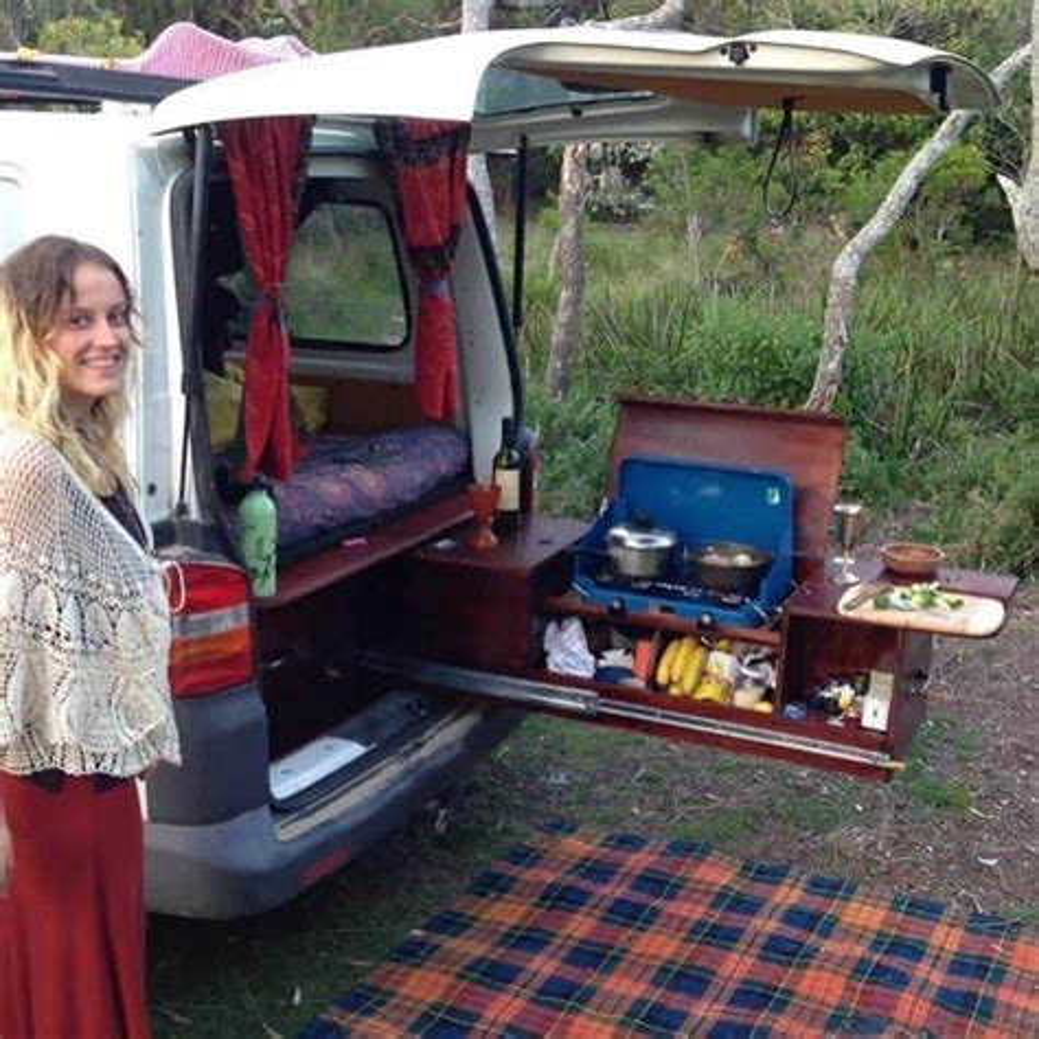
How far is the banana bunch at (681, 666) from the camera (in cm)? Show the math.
Endpoints: (687, 635), (687, 696)
True size ≈ 16.3 cm
Apparent size = 696 - 635 = 61 px
Focal length ≈ 1450 px
Depth = focal length * true size / apparent size = 1450 * 16.3 / 61 = 387.5 cm
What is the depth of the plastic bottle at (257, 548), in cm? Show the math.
Endpoints: (256, 485), (262, 599)
True size ≈ 25.8 cm
Apparent size = sqrt((262 - 256)^2 + (599 - 485)^2) = 114 px
Depth = focal length * true size / apparent size = 1450 * 25.8 / 114 = 328.2 cm
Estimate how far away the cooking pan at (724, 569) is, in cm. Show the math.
Endpoints: (685, 554), (770, 568)
True size ≈ 23.3 cm
Apparent size = sqrt((770 - 685)^2 + (568 - 554)^2) = 86 px
Depth = focal length * true size / apparent size = 1450 * 23.3 / 86 = 392.8 cm
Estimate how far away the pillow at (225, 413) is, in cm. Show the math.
Endpoints: (218, 375), (218, 453)
True size ≈ 19.9 cm
Apparent size = 453 - 375 = 78 px
Depth = focal length * true size / apparent size = 1450 * 19.9 / 78 = 369.9 cm
